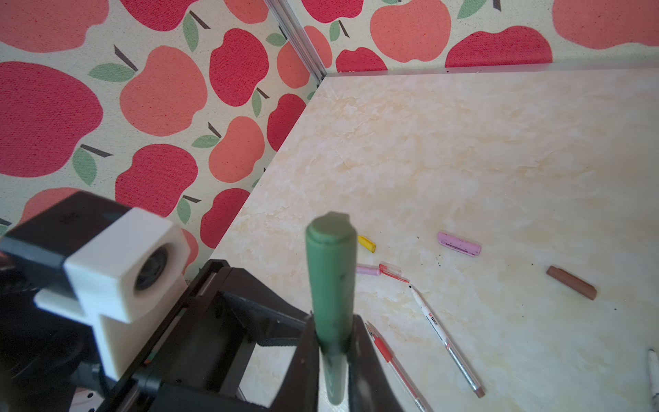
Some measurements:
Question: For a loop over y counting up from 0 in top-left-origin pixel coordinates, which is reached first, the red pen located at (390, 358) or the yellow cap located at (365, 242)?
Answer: the yellow cap

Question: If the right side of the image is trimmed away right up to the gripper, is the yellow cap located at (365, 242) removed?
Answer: yes

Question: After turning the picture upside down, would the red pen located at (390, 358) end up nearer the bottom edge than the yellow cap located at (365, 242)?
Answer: no

